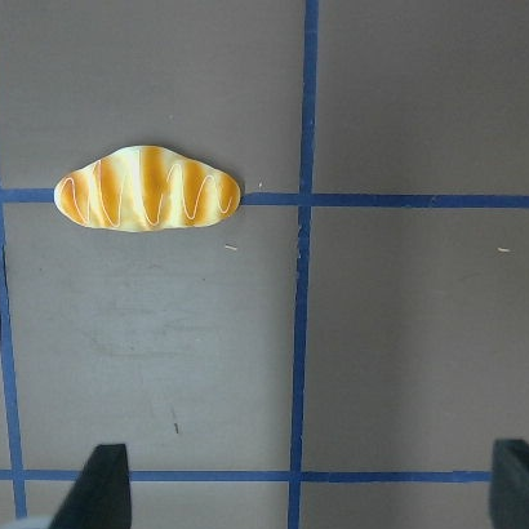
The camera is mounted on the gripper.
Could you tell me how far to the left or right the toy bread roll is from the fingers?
Left 10.3 cm.
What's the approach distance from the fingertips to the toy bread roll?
Around 28.9 cm.
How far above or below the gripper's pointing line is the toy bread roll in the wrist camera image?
Up 6.4 cm.
